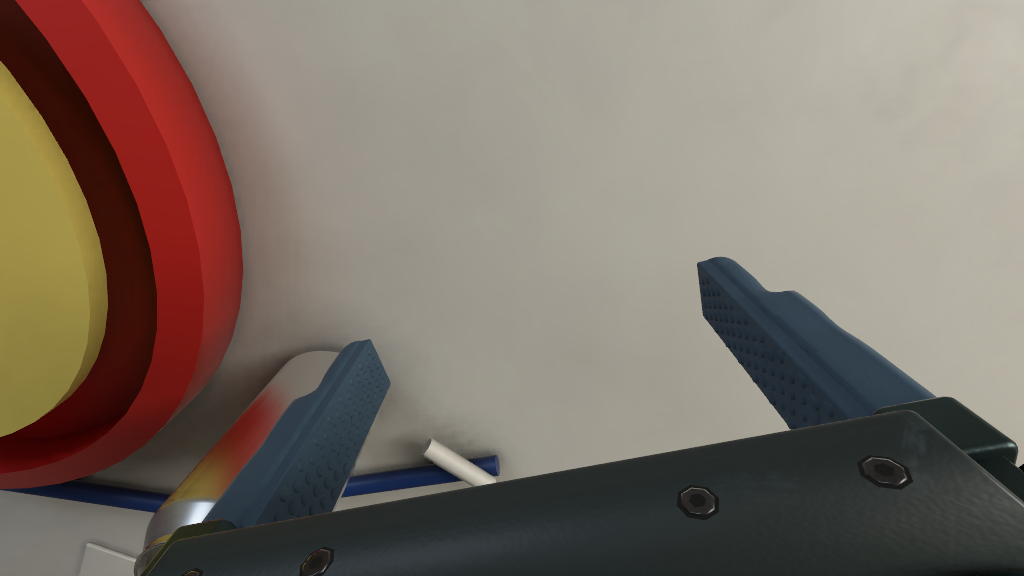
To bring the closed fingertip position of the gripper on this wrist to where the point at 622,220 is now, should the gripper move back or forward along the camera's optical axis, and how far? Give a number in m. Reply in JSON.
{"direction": "forward", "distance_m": 0.126}

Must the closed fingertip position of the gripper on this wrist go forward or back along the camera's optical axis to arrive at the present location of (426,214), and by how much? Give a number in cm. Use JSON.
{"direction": "forward", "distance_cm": 12.9}

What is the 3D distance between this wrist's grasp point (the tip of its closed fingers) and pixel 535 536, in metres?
0.098

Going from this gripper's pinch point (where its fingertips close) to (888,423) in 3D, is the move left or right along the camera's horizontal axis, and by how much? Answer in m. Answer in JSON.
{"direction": "right", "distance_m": 0.040}

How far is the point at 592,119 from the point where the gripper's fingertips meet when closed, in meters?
0.155

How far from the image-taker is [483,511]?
61 mm

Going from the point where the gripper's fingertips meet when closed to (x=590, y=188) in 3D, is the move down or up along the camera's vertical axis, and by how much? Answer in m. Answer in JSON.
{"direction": "up", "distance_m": 0.074}

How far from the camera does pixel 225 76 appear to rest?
0.251 meters

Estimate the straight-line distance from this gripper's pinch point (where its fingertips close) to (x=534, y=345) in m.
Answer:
0.168

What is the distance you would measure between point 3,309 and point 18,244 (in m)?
0.048

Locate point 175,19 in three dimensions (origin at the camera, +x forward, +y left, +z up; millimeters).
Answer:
(241, 181, 145)

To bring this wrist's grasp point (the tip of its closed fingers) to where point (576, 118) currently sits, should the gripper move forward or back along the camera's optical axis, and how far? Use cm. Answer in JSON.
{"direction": "forward", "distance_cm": 10.3}

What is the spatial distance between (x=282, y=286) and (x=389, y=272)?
0.248 feet

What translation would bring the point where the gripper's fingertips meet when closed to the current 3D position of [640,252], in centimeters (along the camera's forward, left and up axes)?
(13.5, -7.6, 3.6)

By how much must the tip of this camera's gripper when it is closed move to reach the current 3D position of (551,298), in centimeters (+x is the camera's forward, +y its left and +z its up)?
(15.0, -2.0, 0.6)

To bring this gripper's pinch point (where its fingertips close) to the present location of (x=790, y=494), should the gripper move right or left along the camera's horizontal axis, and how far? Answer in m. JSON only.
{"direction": "right", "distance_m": 0.025}

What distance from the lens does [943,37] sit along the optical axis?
0.233 metres

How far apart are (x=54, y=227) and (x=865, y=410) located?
1.130 ft

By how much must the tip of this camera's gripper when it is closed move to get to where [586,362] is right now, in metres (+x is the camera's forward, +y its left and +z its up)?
(0.170, -0.047, -0.041)

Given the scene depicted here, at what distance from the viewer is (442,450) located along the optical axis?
0.332m
